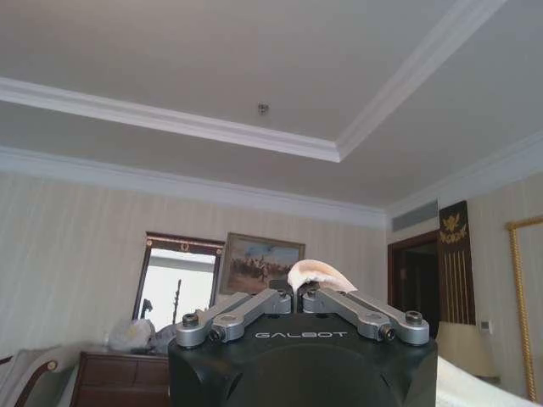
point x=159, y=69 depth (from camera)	203.6 cm
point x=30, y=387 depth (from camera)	208.9 cm
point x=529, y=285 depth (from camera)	204.8 cm
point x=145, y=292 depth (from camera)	303.6 cm
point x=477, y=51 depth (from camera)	150.9 cm
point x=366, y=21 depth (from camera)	156.1 cm
